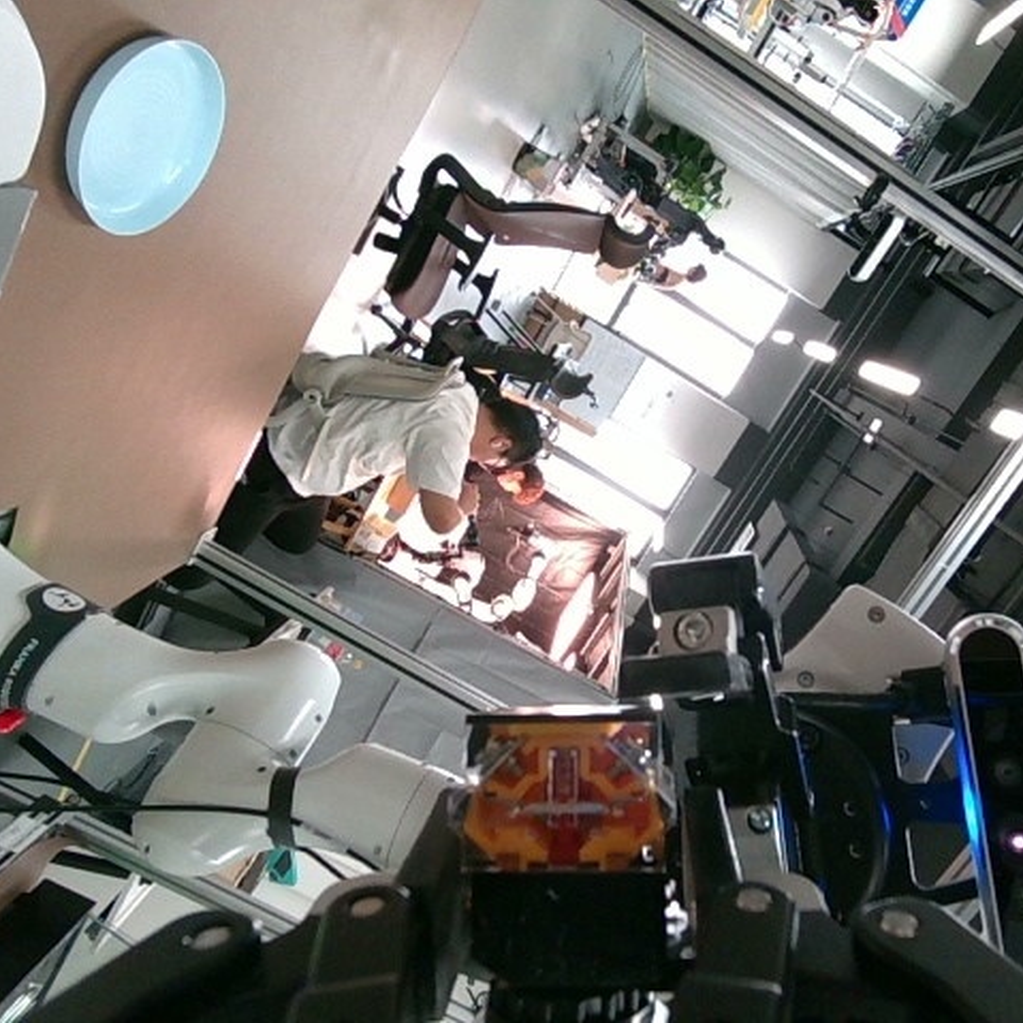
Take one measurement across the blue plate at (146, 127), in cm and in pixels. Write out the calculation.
Physical size ≈ 18.0 cm
Edges: (98, 223), (189, 42)
Size in the image = √((189 - 98)² + (223 - 42)²) = 203 px
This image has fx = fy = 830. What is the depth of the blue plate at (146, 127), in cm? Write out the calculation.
Depth = focal length × physical size / size in the image = 830 × 18.0 / 203 = 73.6 cm
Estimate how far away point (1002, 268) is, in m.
1.374
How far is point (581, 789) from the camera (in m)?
0.139
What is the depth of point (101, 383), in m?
0.905
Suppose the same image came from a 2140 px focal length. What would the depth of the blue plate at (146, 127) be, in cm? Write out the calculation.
Depth = focal length × physical size / size in the image = 2140 × 18.0 / 203 = 189.8 cm
